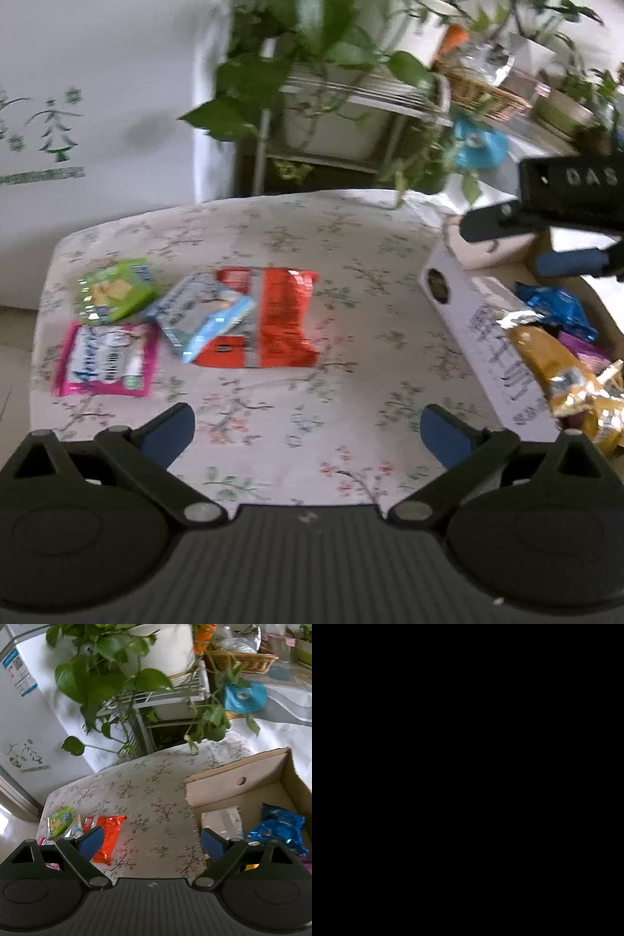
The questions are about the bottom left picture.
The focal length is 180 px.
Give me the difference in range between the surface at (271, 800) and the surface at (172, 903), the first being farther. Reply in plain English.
The depth of the surface at (271, 800) exceeds that of the surface at (172, 903) by 22.2cm.
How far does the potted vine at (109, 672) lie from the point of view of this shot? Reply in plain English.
The z-distance from the camera to the potted vine at (109, 672) is 25.5cm.
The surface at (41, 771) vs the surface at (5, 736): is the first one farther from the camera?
Yes
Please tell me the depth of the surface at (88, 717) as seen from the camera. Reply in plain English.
Relative to the camera, the surface at (88, 717) sits at a depth of 33.6cm.
